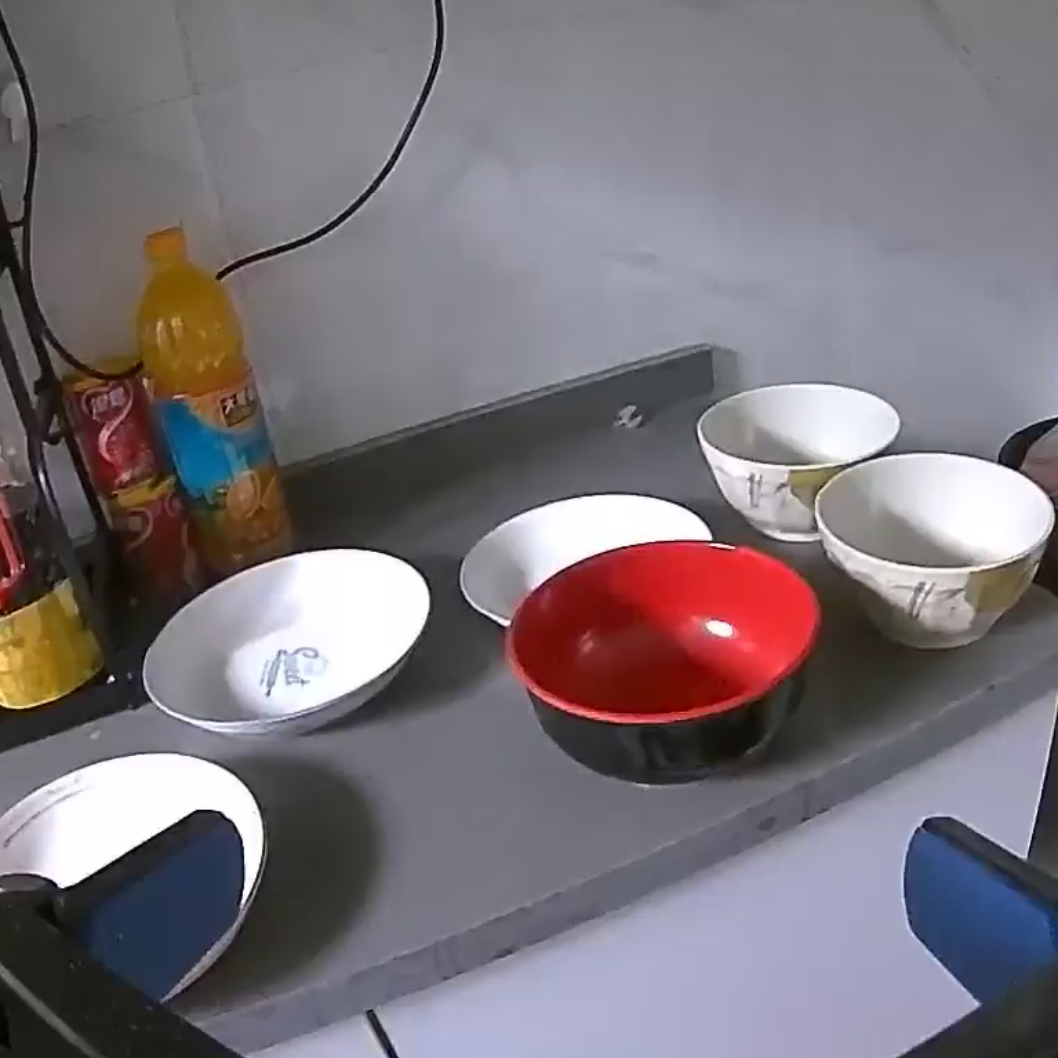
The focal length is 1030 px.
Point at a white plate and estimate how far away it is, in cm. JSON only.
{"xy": [308, 637], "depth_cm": 68.6}
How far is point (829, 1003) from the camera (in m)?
0.650
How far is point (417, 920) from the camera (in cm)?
47.1
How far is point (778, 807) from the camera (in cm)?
51.4
